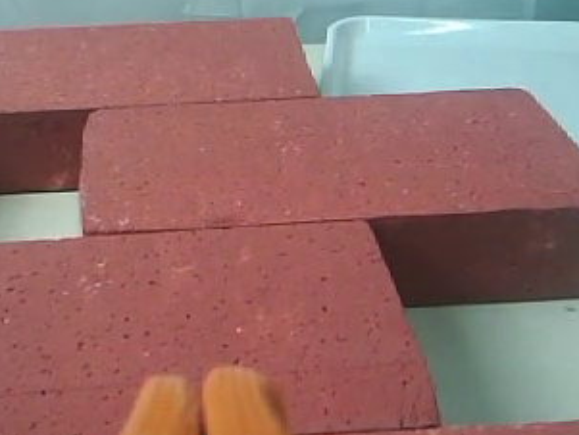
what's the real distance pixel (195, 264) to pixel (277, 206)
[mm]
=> 56 millimetres
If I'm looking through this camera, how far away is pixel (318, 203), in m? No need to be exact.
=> 0.42 metres
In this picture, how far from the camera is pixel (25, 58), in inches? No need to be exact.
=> 22 inches
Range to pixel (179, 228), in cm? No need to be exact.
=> 40 centimetres
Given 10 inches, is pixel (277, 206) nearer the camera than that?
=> no
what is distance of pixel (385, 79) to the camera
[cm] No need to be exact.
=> 65 centimetres
